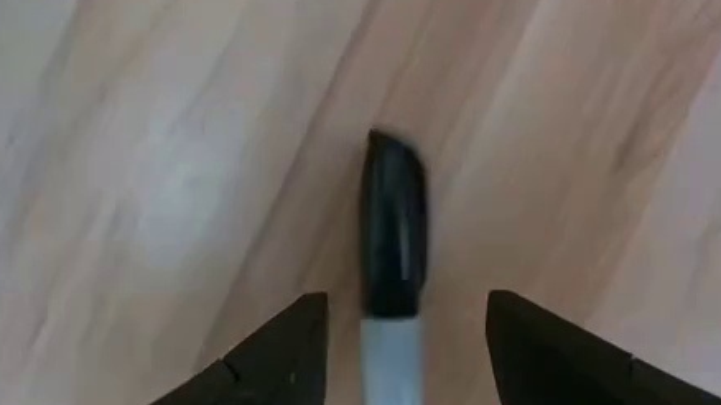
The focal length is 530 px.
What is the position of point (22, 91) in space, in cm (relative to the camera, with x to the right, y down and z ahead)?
(-7.0, -2.3, 11.1)

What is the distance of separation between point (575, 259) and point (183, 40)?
9.9cm

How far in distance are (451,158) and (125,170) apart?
0.070 m

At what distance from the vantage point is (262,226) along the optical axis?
0.115 meters

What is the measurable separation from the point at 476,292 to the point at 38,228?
0.310 feet

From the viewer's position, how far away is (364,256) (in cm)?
11.0

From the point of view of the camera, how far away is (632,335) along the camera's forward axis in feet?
0.400

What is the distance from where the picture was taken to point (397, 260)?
0.353ft

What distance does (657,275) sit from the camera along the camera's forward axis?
123mm

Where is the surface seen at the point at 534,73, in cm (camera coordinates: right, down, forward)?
(3.9, -2.9, 12.1)

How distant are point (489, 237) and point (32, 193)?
0.322 feet

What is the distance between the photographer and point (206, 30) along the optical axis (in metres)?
0.114

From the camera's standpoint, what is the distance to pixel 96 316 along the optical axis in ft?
0.365

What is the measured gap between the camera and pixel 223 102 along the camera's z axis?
0.375ft

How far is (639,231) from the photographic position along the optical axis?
0.401ft

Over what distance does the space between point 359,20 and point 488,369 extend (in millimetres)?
82

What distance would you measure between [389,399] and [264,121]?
0.064 m

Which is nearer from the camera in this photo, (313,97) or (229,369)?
(229,369)

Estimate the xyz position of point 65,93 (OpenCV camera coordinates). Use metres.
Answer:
(-0.061, -0.023, 0.111)

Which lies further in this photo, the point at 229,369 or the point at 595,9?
the point at 595,9
